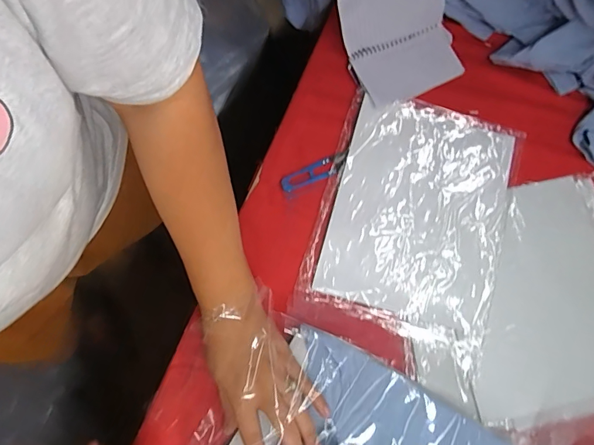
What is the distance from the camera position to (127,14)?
24.2 centimetres

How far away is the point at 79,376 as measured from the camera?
42.74 inches

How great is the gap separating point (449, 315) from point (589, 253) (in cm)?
19.3

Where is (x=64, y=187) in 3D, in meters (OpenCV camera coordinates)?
(-0.157, -0.024, 0.277)

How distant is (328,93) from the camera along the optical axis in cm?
54.1

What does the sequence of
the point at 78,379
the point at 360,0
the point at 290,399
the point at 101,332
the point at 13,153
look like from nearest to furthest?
the point at 13,153 < the point at 290,399 < the point at 360,0 < the point at 78,379 < the point at 101,332

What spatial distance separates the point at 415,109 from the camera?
0.534m

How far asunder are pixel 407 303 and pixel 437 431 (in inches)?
5.34

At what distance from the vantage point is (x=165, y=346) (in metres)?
1.221

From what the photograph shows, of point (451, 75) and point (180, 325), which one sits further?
point (180, 325)

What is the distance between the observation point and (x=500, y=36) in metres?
0.557

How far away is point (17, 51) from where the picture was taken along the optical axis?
0.642 ft

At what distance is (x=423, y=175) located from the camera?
20.47 inches

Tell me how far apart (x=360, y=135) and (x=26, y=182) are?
0.379 meters

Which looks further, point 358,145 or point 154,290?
point 154,290

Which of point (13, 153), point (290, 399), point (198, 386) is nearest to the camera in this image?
point (13, 153)

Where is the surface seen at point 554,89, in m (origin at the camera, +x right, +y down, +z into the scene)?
(0.352, -0.181, 0.559)

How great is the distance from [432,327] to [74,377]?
0.996 metres

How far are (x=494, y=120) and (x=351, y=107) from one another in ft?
0.628

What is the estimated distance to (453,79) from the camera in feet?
1.775

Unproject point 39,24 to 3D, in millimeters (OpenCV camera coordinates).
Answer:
(-128, -99, 204)

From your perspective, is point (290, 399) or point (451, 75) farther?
point (451, 75)

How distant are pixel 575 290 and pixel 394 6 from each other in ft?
1.362
